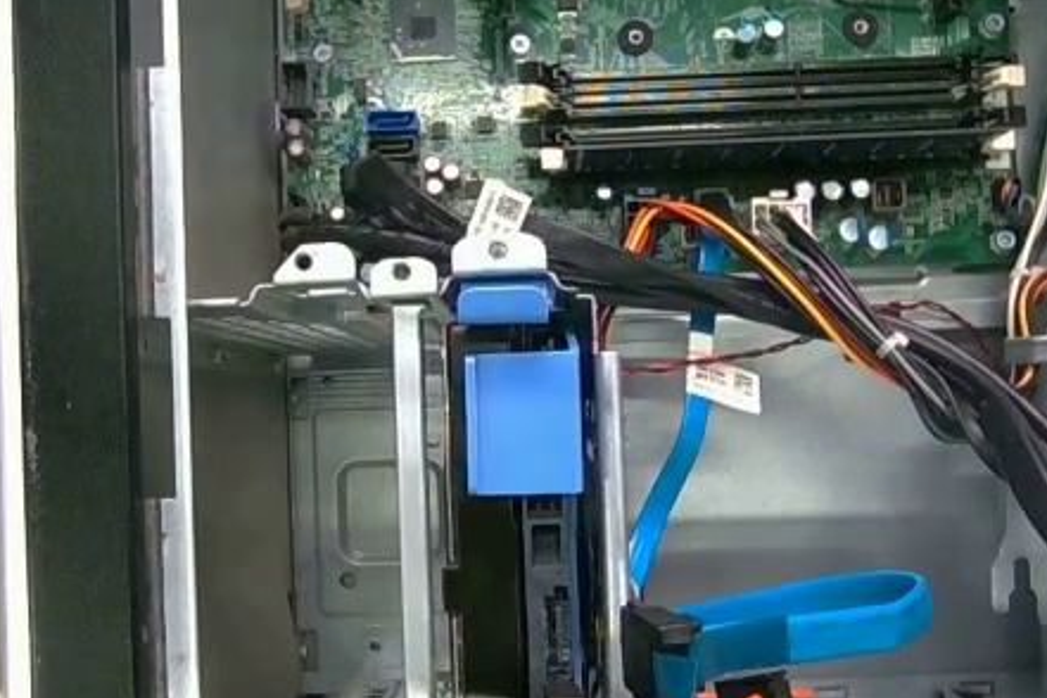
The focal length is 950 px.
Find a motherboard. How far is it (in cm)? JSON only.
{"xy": [587, 8], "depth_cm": 31.9}
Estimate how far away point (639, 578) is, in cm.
26.0
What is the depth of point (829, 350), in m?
0.332
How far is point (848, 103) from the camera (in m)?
0.307
